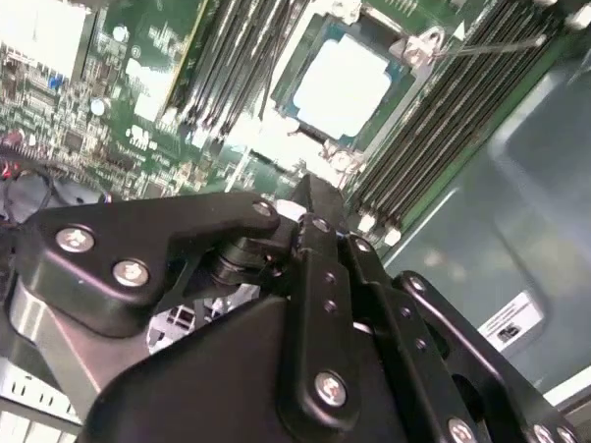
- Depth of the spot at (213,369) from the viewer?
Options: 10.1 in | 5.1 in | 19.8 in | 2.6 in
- 2.6 in
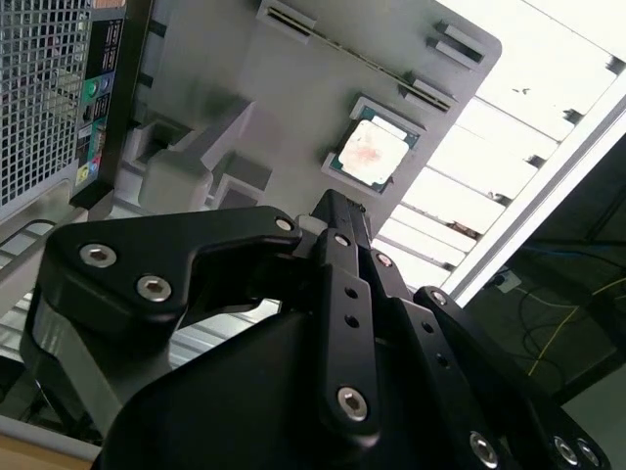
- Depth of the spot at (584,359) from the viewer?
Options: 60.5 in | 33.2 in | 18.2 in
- 60.5 in
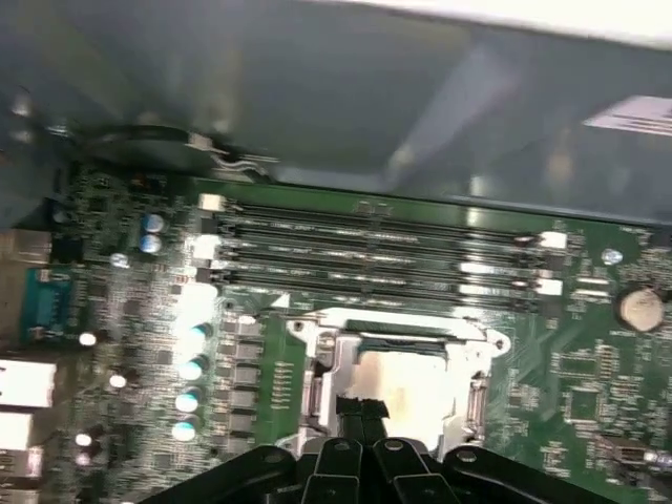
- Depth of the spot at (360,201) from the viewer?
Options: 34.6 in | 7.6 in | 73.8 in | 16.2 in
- 7.6 in
